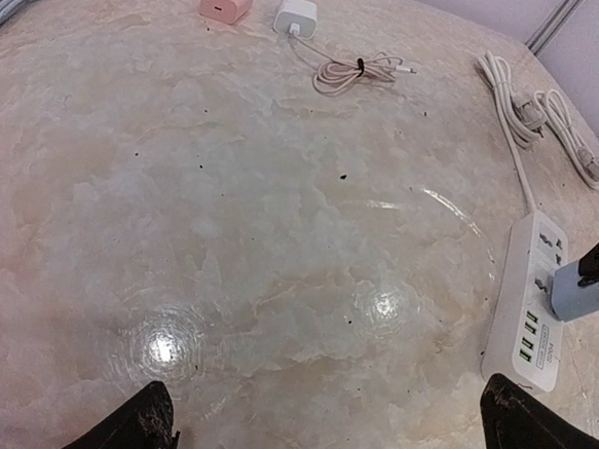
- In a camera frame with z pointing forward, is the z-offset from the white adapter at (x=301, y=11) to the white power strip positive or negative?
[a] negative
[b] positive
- a
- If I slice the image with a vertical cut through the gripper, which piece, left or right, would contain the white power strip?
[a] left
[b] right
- b
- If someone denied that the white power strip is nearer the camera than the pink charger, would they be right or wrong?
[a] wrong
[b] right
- a
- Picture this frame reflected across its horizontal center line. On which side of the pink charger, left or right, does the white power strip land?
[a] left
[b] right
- b
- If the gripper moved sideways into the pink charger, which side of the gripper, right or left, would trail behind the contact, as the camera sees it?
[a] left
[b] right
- b
